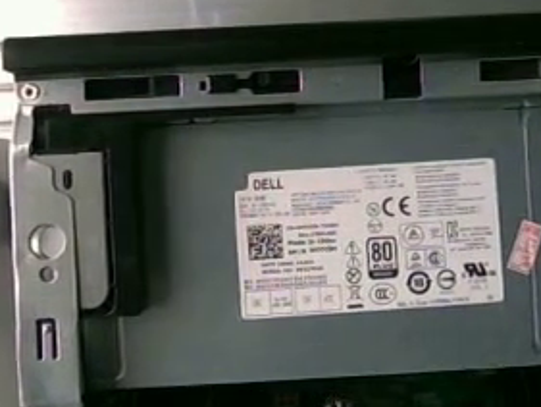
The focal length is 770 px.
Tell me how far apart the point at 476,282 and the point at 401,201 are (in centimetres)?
3.2

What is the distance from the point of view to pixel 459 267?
8.89 inches

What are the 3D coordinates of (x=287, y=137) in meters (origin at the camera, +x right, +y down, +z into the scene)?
(0.005, -0.019, 0.223)

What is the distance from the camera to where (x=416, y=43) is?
0.693 ft

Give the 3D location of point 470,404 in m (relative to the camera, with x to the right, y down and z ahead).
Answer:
(0.095, 0.095, 0.370)

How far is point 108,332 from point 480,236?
112 millimetres

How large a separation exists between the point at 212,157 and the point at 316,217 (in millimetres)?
35

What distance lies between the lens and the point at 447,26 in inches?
8.32

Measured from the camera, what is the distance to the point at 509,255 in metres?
0.23

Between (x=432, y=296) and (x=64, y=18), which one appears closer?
(x=432, y=296)

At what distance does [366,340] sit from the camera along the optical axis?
0.741 feet

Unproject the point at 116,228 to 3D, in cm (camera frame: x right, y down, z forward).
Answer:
(-4.3, 0.7, 21.3)

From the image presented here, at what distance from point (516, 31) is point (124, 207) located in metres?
0.12

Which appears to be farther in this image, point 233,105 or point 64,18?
point 64,18

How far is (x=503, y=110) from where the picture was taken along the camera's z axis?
224mm

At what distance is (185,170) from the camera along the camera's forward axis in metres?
0.22

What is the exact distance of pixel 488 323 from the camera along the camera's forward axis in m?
0.23

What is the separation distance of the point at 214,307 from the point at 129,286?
0.03 metres

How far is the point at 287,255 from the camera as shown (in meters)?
0.22

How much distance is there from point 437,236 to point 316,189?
0.04 m
